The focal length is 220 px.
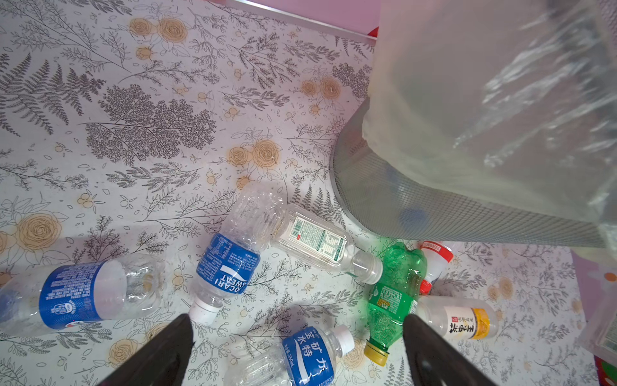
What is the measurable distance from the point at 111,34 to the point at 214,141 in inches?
7.56

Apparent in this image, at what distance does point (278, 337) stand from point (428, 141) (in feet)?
0.952

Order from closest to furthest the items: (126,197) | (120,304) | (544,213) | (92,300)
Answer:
(544,213) < (92,300) < (120,304) < (126,197)

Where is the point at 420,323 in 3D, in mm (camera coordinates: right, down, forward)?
(47, 44, 85)

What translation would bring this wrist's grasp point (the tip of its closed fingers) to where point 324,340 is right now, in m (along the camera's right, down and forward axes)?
(0.031, 0.108, 0.173)

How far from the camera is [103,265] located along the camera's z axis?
22.1cm

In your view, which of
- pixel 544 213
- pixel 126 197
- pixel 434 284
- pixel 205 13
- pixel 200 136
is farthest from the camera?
pixel 434 284

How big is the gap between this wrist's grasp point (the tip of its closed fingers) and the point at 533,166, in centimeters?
13.2

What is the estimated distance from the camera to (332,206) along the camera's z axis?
0.357m

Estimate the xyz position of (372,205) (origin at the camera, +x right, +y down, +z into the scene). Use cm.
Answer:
(9.8, 0.3, 29.2)

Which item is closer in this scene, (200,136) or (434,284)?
(200,136)

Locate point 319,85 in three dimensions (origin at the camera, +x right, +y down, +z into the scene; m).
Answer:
(0.035, -0.197, 0.386)

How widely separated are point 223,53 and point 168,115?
130mm

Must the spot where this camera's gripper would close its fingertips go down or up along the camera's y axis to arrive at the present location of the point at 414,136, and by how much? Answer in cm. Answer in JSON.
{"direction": "up", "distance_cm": 9.1}

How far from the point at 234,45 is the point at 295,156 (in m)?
0.195

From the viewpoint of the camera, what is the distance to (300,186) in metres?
0.346

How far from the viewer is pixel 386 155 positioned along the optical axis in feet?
0.566

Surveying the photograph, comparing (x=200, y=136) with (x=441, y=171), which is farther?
(x=200, y=136)

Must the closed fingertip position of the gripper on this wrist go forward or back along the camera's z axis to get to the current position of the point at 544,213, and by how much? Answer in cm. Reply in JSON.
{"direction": "forward", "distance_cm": 2.3}

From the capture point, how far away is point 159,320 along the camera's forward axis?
0.871 ft

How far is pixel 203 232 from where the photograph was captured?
29.5 cm

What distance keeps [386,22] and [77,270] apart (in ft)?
1.122

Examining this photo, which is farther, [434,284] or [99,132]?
[434,284]

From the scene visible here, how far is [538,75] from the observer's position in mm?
93

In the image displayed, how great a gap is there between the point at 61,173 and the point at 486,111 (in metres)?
0.409

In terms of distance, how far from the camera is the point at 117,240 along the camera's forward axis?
0.266 meters

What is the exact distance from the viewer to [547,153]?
0.100 meters
